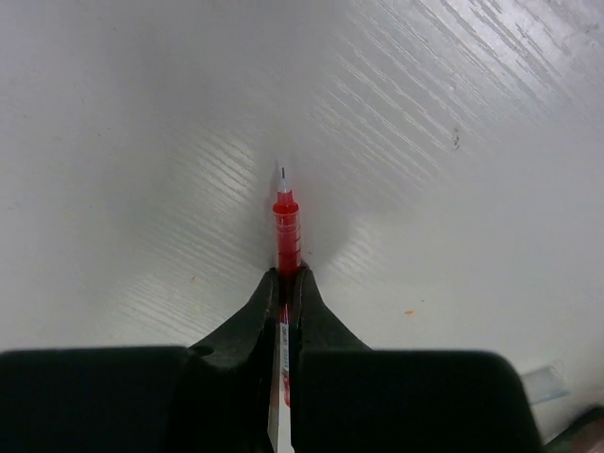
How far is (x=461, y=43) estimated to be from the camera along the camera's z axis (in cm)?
10.4

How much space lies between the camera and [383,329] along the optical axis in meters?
0.162

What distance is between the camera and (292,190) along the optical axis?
0.130m

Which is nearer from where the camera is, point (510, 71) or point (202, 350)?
point (202, 350)

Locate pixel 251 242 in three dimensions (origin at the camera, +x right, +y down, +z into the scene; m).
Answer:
(-0.020, 0.005, 0.142)

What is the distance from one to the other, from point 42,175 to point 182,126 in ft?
0.187

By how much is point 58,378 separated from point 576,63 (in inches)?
5.37

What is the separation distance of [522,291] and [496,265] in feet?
0.059

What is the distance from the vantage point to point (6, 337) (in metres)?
0.179

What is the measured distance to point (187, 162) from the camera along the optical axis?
0.415 ft

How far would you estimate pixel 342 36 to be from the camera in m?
0.104

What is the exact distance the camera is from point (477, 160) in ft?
0.396

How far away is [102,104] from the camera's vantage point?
11.7cm

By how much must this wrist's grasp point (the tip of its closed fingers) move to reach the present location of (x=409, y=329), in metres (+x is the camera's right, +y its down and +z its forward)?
(0.051, 0.024, 0.012)

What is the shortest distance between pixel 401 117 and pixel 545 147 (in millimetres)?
48

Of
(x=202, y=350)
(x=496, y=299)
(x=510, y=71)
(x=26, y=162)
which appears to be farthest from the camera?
(x=496, y=299)

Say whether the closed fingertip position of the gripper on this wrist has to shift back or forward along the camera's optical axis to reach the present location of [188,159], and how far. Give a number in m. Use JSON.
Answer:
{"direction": "back", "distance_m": 0.023}

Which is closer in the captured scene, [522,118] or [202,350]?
[202,350]

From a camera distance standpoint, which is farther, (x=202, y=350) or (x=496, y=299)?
(x=496, y=299)

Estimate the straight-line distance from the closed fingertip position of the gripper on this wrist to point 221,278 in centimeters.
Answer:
2.9

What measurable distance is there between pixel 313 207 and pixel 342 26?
57 mm

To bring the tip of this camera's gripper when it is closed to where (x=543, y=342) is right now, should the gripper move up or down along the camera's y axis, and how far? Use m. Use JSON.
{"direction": "down", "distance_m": 0.030}

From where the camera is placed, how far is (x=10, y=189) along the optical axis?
13.6 cm

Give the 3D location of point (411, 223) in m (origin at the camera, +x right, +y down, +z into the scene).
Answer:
(0.039, -0.002, 0.134)

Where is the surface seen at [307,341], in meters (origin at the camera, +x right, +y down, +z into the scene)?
(0.001, 0.024, 0.079)

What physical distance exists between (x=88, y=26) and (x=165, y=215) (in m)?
0.063

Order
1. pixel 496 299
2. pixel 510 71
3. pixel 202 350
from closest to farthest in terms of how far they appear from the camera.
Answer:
1. pixel 202 350
2. pixel 510 71
3. pixel 496 299
